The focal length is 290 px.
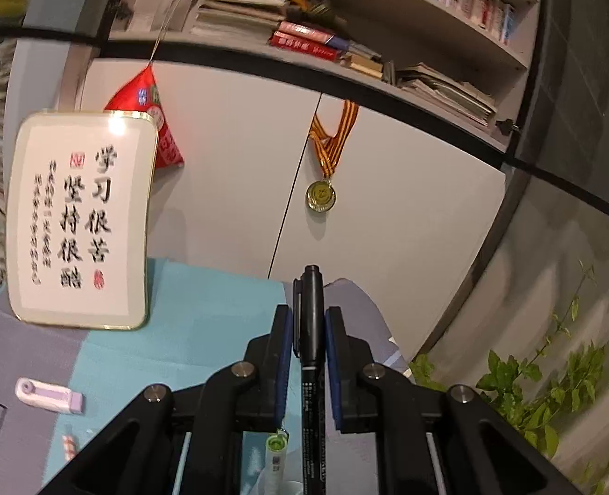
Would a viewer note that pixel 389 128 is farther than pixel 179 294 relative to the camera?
Yes

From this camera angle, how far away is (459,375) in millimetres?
751

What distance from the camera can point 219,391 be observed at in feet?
0.222

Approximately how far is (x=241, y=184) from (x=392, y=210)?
0.328 meters

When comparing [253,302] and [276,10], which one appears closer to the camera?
[253,302]

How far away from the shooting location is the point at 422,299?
746mm

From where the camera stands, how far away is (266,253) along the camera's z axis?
63.0 cm

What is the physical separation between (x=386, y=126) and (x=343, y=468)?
564mm

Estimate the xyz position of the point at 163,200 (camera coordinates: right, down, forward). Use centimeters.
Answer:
(-29.7, -9.8, 54.4)

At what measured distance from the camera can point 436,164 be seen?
56.8 centimetres

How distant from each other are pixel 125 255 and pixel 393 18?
2.684 ft

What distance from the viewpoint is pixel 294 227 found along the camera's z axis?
0.608 meters

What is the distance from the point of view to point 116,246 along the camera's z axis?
0.851ft

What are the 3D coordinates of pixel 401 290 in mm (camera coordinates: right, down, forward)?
(255, 113, 720)

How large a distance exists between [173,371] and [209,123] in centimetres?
43.2

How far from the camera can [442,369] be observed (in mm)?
828

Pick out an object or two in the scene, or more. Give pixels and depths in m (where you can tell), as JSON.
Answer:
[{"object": "lilac correction tape", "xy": [49, 398]}, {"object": "green patterned pen", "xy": [273, 465], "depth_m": 0.117}, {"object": "black pen", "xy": [312, 380], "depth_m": 0.102}, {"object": "framed calligraphy board", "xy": [78, 223], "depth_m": 0.234}]

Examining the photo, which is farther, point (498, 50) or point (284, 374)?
point (498, 50)
